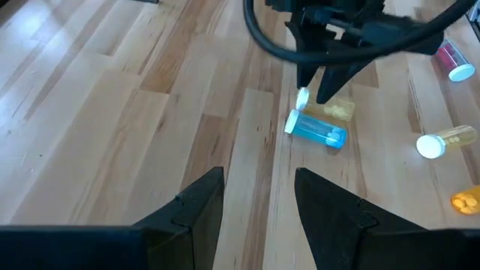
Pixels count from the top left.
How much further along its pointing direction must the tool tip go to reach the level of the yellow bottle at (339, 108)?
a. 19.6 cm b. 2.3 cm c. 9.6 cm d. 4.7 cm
a
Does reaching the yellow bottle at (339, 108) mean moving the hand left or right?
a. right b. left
a
